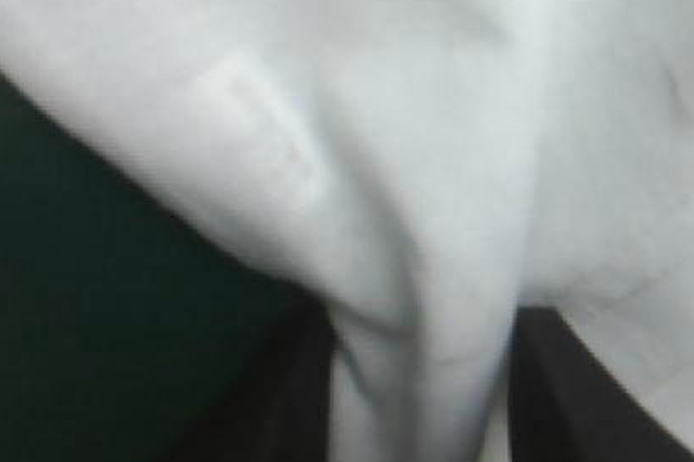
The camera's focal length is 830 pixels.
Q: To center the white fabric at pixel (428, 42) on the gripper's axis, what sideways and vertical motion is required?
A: left by 0.1 cm; up by 4.9 cm
